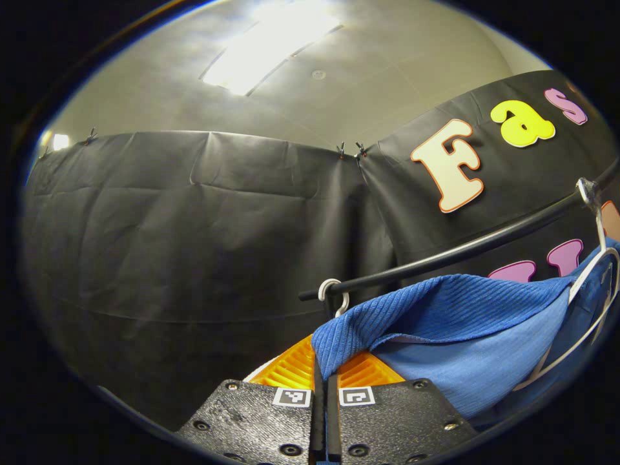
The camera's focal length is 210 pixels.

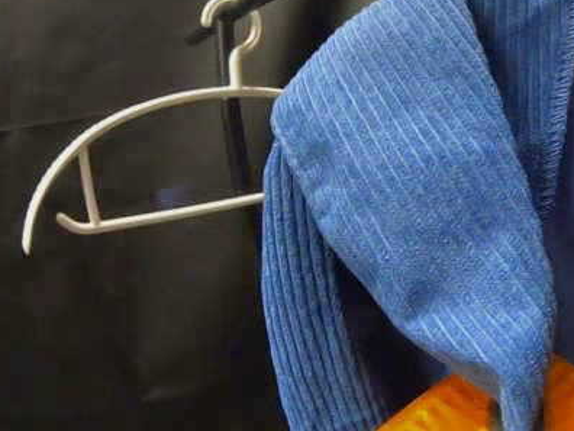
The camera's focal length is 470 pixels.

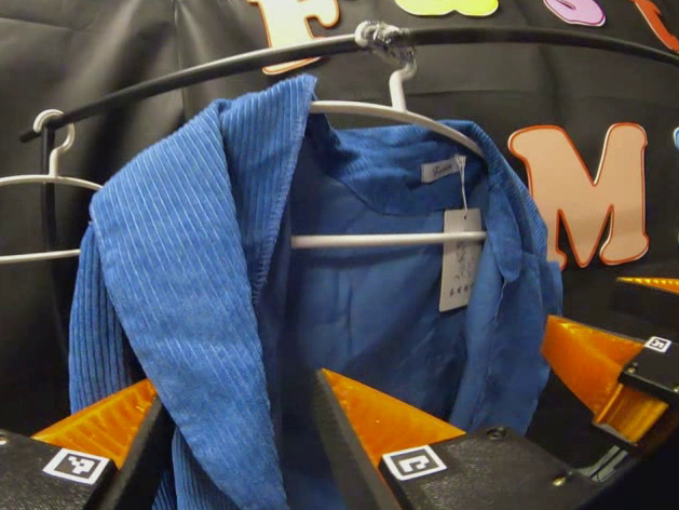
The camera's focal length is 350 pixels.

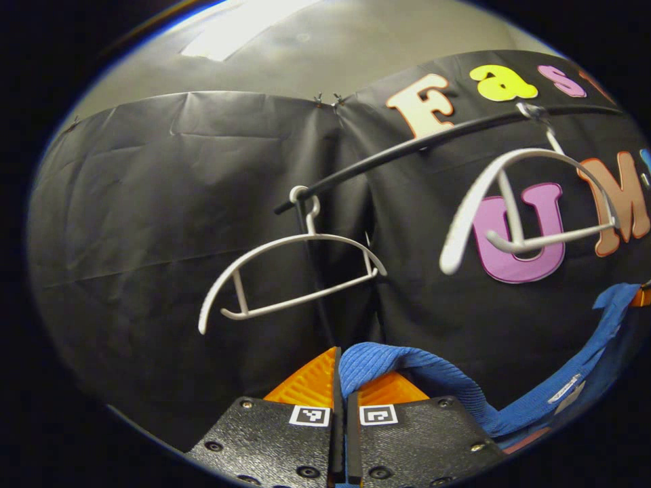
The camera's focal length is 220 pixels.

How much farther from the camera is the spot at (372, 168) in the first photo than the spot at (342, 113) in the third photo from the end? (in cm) 74 cm.
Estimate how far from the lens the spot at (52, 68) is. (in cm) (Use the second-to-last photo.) Around 38 cm.
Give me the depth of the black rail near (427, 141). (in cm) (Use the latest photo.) Around 21 cm.
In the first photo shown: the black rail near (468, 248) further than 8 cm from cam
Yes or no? Yes.
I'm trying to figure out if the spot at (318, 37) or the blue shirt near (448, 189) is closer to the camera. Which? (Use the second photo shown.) The blue shirt near (448, 189).
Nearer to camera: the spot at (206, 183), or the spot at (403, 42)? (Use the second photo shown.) The spot at (403, 42).
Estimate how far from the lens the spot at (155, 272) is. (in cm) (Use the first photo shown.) Around 35 cm.
